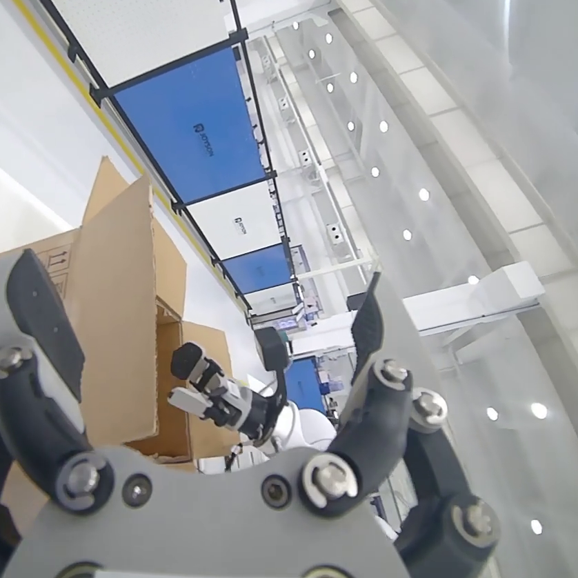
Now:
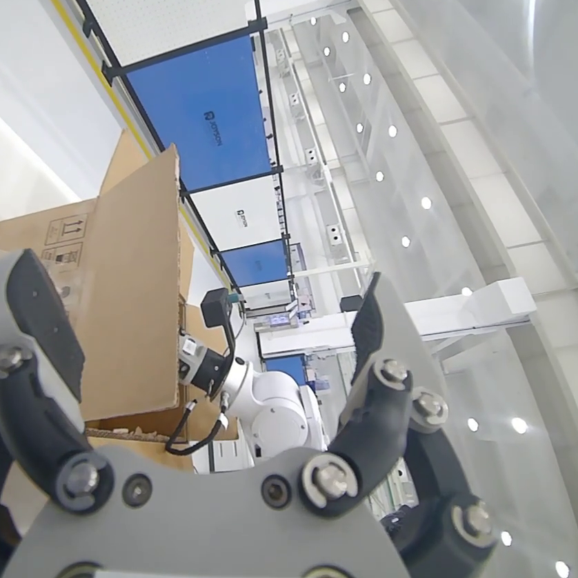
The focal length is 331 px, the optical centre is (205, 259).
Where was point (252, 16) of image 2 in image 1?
[232, 27]
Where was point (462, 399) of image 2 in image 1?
[479, 388]
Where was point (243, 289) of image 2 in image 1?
[247, 296]
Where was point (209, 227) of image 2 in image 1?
[208, 237]
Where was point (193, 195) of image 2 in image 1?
[190, 207]
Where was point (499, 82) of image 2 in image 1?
[484, 69]
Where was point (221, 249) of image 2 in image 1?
[222, 258]
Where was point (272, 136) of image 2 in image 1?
[263, 142]
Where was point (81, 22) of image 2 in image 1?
[66, 48]
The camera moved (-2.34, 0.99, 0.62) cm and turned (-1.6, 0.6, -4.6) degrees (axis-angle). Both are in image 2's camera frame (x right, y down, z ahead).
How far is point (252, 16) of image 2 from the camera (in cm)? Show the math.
Match in image 1: (232, 27)
Lens distortion: too large to triangulate
Estimated depth ≈ 210.0 cm
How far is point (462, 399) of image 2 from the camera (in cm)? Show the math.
Match in image 1: (479, 388)
Lens distortion: too large to triangulate
Estimated depth ≈ 542.2 cm
